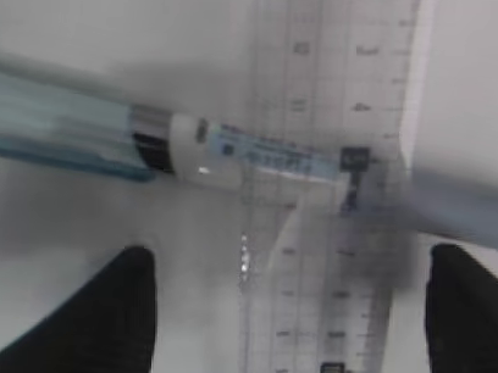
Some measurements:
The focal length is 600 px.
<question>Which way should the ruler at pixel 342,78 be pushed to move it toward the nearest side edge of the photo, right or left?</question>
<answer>Right.</answer>
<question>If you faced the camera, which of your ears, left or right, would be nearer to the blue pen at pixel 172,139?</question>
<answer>Right.</answer>
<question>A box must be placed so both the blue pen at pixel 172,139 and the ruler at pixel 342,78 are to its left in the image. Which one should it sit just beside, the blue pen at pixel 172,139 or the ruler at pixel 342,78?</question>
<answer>The ruler.</answer>
